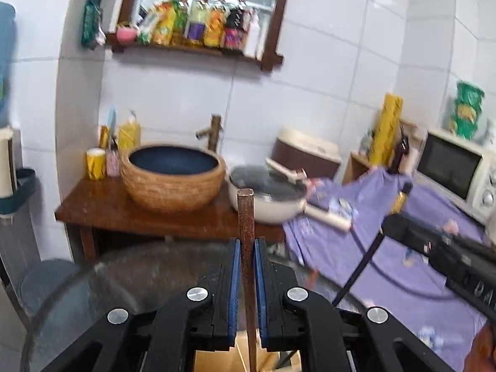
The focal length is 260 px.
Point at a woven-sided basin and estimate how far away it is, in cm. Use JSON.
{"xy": [173, 181], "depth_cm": 74.7}
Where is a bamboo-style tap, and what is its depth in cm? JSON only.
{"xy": [213, 129], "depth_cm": 104.8}
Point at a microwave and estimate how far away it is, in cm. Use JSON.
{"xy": [459, 172], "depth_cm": 74.1}
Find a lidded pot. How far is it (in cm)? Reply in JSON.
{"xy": [270, 199], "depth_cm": 81.1}
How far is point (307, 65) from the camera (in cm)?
110.8
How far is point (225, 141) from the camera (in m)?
1.178
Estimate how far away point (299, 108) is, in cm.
118.5
